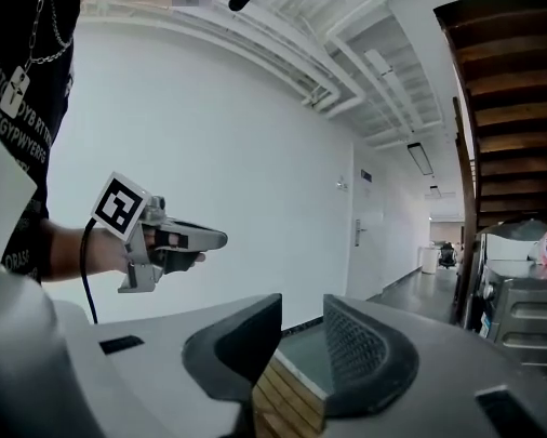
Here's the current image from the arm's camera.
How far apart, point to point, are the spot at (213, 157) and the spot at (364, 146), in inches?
around 81in
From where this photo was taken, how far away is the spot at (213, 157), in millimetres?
around 1058mm
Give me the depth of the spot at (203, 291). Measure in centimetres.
around 101cm
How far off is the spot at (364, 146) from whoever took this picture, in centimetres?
around 200cm
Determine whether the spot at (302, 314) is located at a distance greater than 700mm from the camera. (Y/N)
Y
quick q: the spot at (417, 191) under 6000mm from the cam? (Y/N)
Y
